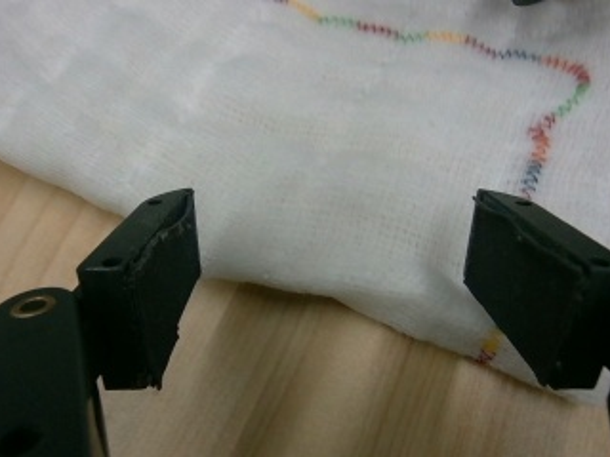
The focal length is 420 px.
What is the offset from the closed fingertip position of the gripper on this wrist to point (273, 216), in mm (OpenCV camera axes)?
(-14, 1, 10)

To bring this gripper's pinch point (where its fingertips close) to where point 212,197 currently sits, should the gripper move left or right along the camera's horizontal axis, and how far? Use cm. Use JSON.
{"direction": "left", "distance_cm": 3.1}

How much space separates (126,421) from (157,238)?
0.193 feet

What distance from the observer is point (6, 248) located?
125 mm

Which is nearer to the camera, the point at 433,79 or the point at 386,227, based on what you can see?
the point at 386,227

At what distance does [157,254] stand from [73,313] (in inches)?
0.65

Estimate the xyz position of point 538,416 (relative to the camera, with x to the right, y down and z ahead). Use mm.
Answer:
(59, 48, 104)

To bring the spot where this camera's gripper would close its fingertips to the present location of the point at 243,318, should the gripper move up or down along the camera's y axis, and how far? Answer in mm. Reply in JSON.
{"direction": "down", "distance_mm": 30}

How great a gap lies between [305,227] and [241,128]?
4.0 centimetres

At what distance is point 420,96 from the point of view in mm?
138

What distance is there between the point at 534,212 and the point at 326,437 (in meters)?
0.072

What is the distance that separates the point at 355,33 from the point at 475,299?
0.102 m

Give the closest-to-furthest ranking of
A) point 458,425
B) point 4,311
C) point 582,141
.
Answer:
point 4,311 → point 458,425 → point 582,141

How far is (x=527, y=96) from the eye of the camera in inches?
5.43

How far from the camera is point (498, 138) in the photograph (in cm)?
13.1

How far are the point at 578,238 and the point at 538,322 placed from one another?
0.016 m

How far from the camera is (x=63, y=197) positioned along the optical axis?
0.132 m

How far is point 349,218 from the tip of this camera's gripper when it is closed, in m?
0.012

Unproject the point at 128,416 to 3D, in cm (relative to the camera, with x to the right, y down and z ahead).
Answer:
(-4.5, 4.8, 10.6)

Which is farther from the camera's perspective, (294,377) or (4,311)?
(294,377)

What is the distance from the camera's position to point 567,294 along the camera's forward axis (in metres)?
0.067

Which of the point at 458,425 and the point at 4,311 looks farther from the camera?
the point at 458,425

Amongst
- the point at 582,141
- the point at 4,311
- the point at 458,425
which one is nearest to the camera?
the point at 4,311

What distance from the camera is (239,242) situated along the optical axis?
0.384ft

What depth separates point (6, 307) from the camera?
66 millimetres

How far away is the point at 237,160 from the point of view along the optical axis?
4.99 inches

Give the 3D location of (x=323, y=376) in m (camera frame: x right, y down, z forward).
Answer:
(0.005, 0.039, 0.109)
